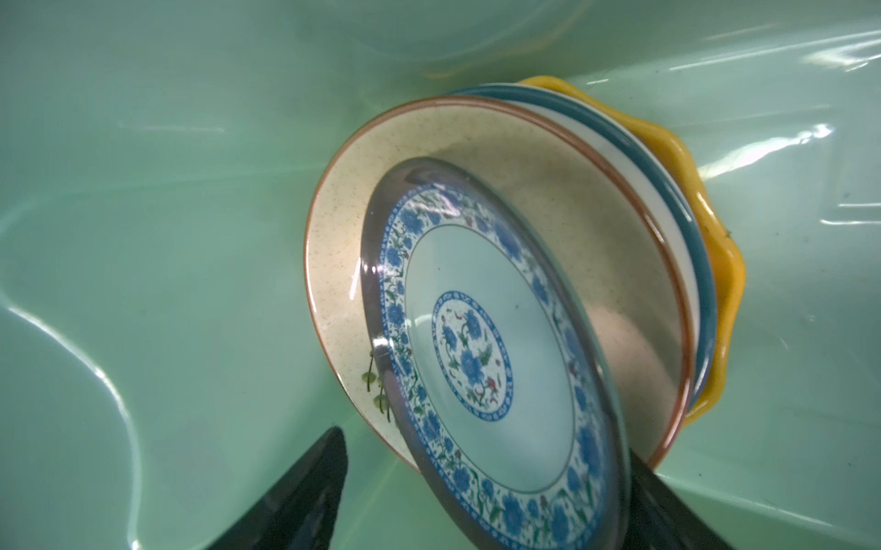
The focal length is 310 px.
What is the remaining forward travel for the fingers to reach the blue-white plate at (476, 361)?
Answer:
1.9 inches from the fingertips.
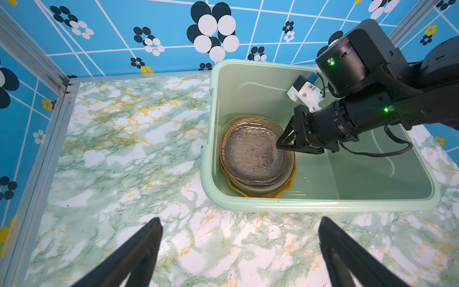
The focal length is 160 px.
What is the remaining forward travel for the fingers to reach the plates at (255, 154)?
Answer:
10.6 inches from the fingertips.
